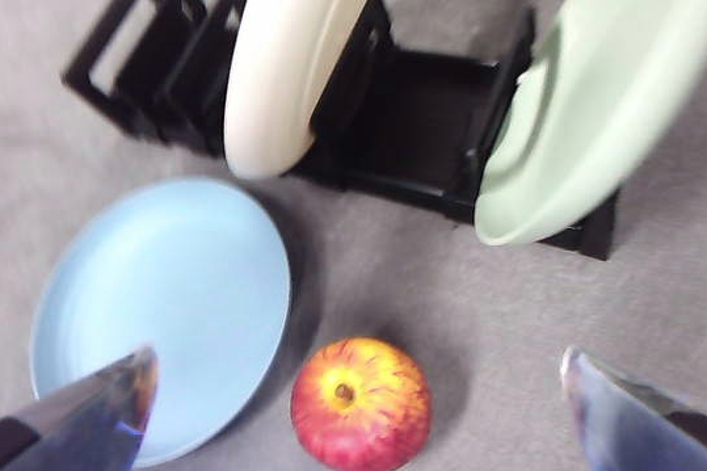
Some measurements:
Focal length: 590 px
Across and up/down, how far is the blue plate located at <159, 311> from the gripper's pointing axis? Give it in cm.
left: 14.6, down: 12.3
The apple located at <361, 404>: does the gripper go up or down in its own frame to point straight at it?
down
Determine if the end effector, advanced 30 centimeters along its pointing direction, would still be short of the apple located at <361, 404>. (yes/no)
No.
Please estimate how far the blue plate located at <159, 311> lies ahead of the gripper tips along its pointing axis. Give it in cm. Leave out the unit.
26.5
